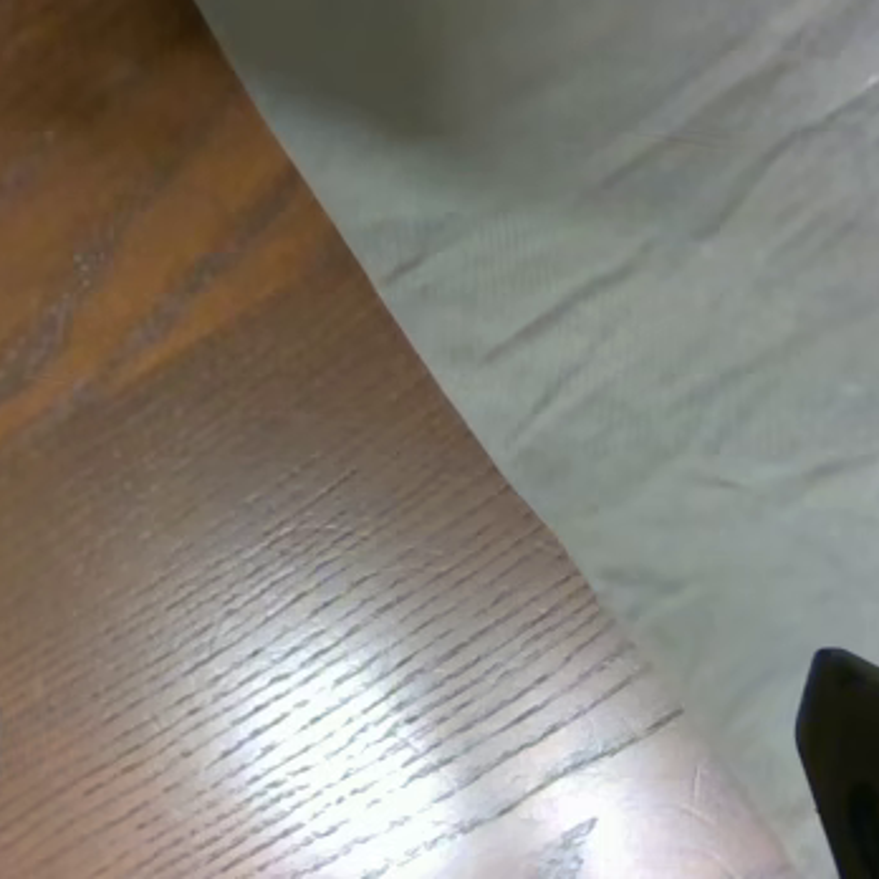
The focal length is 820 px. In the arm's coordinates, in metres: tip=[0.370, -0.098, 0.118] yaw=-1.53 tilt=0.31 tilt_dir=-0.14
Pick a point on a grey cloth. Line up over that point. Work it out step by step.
Grey cloth: pixel (769, 218)
Going straight down, the gripper lands at: (364, 494)
Error right in the image ≈ 0.094 m
Error up in the image ≈ 0.071 m
Image right, in the arm's axes = (cos(yaw), sin(yaw)) = (cos(-1.53), sin(-1.53)) = (0.041, -0.999)
Image up, in the arm's axes = (-sin(yaw), cos(yaw)) = (0.999, 0.041)
Move = error right × image right + error up × image up = 0.094 × (0.041, -0.999) + 0.071 × (0.999, 0.041) = (0.075, -0.091) m
Goal = tip + move = (0.370, -0.098) + (0.075, -0.091) = (0.445, -0.189) m
Distance to move = √(0.075² + (-0.091)²) = 0.118 m
Lined up to begin with (within 0.02 m)? 0.118 ≥ 0.02, so no
